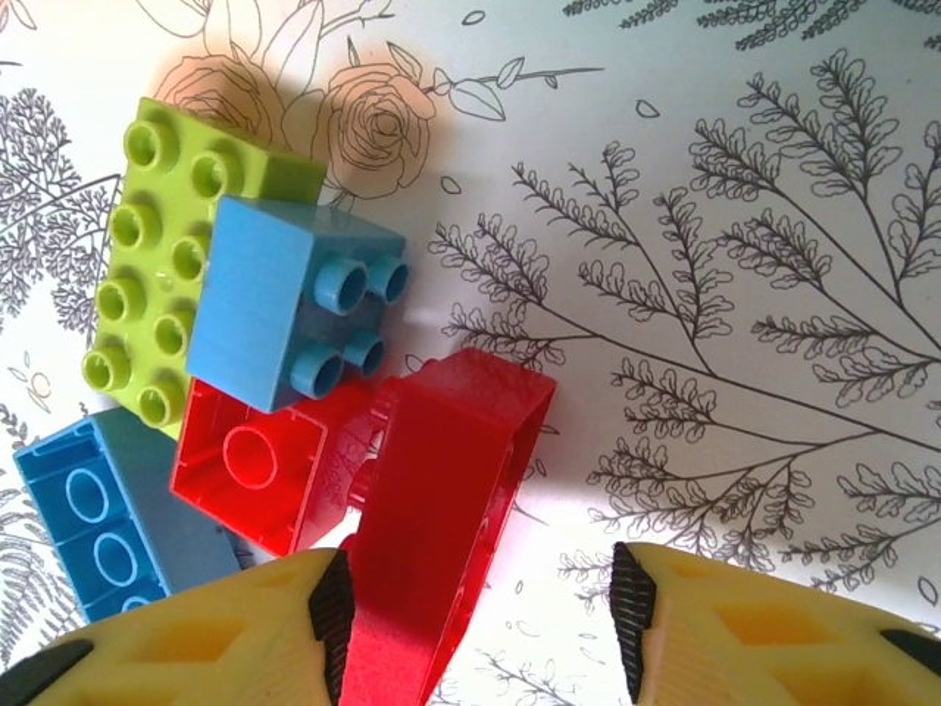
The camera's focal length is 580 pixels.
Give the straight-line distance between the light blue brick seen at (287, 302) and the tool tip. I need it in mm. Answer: 53
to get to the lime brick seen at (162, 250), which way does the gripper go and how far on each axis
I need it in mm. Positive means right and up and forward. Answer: -63, 42, 42
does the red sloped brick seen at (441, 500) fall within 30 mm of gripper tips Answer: Yep.
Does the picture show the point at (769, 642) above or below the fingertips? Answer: Below.
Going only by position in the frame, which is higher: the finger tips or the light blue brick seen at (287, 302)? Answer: The light blue brick seen at (287, 302).
